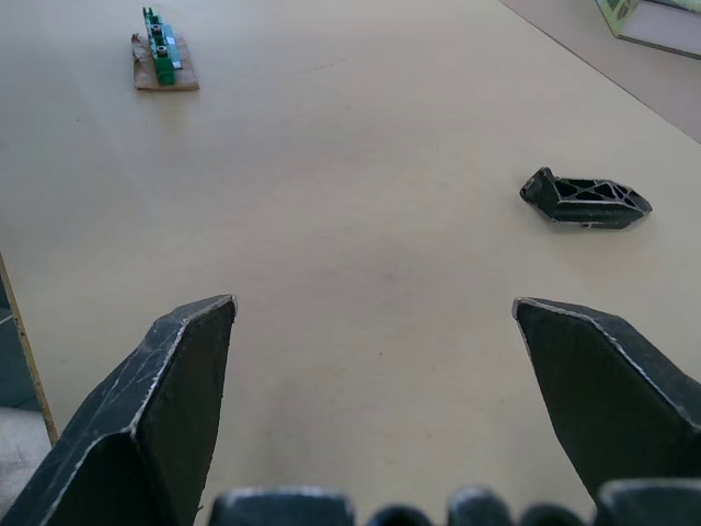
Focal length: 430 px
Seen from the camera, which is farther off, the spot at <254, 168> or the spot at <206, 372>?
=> That would be the spot at <254, 168>.
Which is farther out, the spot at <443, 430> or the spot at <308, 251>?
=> The spot at <308, 251>, I'd say.
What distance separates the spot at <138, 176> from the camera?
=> Depth: 0.176 m.
